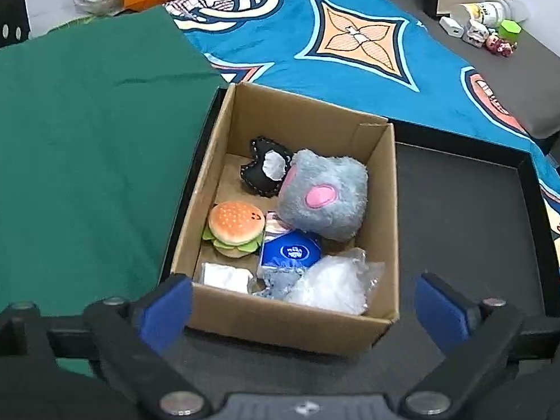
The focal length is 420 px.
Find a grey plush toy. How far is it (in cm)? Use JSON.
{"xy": [324, 191], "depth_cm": 33.3}
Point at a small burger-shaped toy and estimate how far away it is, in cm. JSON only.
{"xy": [235, 225], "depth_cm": 34.5}
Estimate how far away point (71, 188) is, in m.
0.385
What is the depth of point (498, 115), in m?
0.595
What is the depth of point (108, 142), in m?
0.429
